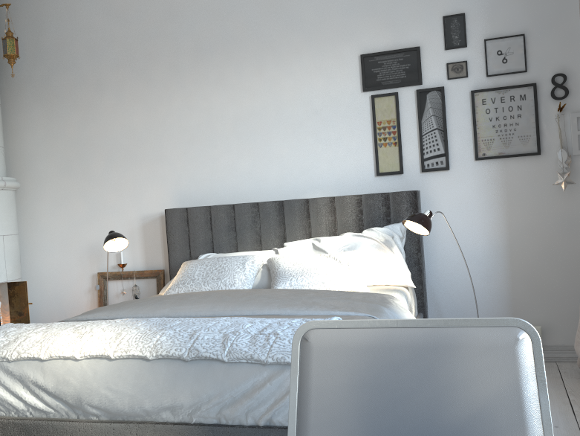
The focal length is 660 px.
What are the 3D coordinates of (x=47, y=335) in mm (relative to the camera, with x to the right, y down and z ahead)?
(-901, 437, 2431)

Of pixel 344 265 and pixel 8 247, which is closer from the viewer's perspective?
pixel 344 265

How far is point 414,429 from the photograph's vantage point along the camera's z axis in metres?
1.09

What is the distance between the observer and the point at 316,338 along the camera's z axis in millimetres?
1173

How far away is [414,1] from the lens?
4028 mm

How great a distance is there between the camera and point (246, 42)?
14.3ft

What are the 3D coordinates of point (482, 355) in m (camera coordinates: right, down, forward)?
(0.32, 0.22, 1.08)

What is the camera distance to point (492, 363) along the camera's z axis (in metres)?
1.07

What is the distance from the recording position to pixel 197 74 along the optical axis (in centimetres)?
447

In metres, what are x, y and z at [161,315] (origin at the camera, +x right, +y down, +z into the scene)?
(-0.59, 0.44, 2.99)

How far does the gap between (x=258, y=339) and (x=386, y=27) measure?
2587 millimetres

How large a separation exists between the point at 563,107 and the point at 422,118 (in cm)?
79

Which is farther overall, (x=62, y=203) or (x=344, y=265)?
(x=62, y=203)

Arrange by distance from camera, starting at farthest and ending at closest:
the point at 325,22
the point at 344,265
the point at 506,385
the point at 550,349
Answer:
1. the point at 325,22
2. the point at 550,349
3. the point at 344,265
4. the point at 506,385

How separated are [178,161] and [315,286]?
5.31 feet

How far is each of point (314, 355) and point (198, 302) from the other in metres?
1.90

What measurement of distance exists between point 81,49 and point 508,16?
115 inches

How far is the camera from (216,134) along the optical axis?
444 cm

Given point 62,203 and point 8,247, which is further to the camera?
point 62,203

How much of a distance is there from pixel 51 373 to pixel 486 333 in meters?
1.71

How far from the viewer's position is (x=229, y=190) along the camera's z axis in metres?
4.43

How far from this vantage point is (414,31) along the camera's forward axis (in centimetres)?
403

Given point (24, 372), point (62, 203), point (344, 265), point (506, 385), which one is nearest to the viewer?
point (506, 385)
